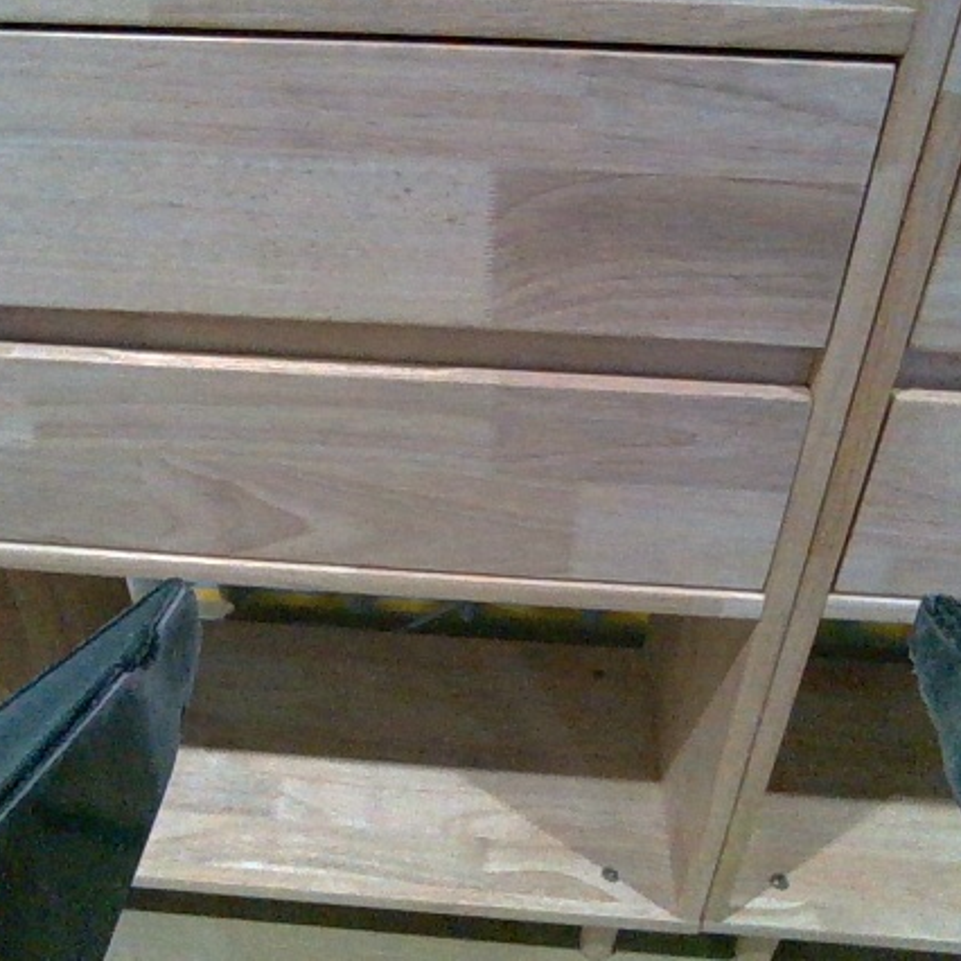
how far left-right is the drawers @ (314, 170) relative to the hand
Measured left/right from the fingertips, the drawers @ (314, 170) sit 79 millimeters left.

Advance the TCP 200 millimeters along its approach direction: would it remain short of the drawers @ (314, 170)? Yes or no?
Yes

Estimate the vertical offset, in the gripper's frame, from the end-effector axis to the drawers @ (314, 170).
The up/down offset of the drawers @ (314, 170) from the tool axis, in the end effector's frame, is 30 millimeters down.

